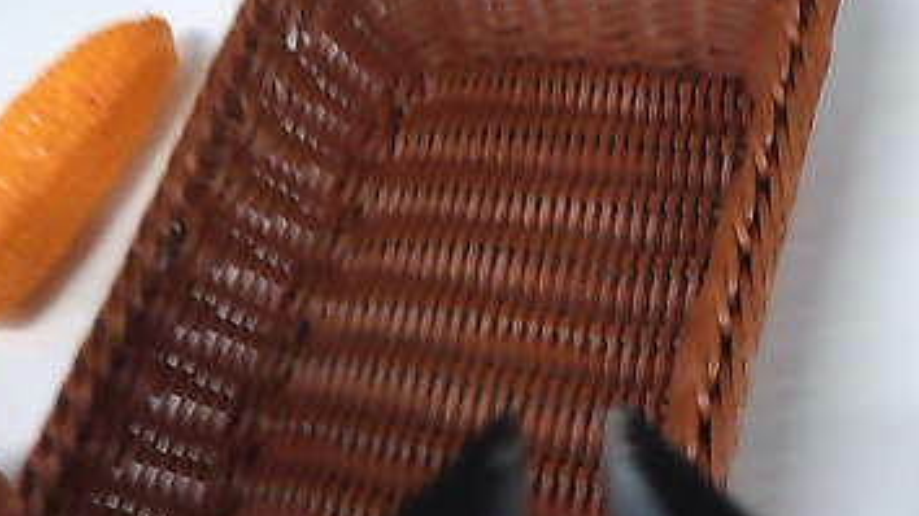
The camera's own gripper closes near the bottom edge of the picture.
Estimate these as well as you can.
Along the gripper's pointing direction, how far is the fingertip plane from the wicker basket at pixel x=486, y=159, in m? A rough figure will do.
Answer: ~0.26 meters
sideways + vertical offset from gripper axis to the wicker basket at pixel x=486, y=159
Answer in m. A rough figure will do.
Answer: left: 0.03 meters; down: 0.05 meters
